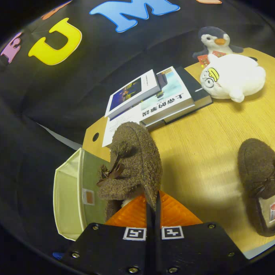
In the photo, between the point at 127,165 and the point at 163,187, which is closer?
the point at 127,165

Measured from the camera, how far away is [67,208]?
12.38 inches

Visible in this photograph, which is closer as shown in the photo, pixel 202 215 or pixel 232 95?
pixel 202 215

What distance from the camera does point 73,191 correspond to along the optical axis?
0.38m

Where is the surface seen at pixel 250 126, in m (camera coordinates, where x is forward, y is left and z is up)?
(0.223, -0.264, 0.033)

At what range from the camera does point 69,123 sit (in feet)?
2.88

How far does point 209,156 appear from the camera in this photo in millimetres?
266

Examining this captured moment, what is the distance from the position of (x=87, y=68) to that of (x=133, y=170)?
2.250 ft

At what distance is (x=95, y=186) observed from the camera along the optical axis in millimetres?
266

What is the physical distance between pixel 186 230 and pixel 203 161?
246 millimetres

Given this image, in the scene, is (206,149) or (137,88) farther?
(137,88)

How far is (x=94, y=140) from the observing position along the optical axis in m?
0.66

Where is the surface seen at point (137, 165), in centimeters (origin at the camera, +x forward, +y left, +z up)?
(13.9, 0.0, -3.4)

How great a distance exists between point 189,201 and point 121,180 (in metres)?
0.20

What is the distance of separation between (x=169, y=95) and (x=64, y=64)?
24.49 inches

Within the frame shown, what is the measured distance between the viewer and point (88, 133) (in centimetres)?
74.4

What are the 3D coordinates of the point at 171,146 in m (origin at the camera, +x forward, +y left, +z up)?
(0.345, -0.093, -0.029)

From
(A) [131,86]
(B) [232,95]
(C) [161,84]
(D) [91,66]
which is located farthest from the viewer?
(D) [91,66]

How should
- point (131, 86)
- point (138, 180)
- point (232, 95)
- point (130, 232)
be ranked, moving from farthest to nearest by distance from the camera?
point (131, 86)
point (232, 95)
point (138, 180)
point (130, 232)

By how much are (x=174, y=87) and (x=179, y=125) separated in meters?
0.13

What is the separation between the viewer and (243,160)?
176 mm

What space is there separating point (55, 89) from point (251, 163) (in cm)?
94.1

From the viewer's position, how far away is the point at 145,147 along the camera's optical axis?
0.15 m
